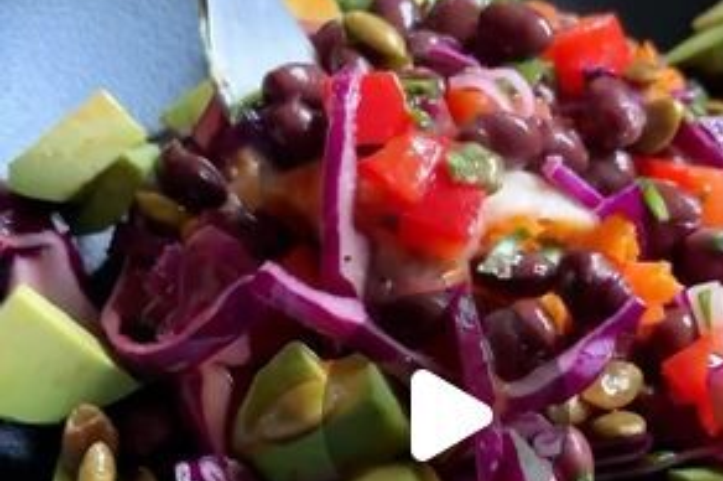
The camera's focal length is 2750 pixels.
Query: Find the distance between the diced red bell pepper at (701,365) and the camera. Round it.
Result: About 19 inches.
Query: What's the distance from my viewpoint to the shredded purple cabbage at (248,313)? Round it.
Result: Somewhere near 19 inches.
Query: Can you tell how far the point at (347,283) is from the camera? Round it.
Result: The point at (347,283) sits about 18 inches away.
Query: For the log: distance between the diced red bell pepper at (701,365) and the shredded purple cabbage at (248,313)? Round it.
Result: Around 3 inches.
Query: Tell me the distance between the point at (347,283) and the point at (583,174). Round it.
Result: Estimated: 2 inches.
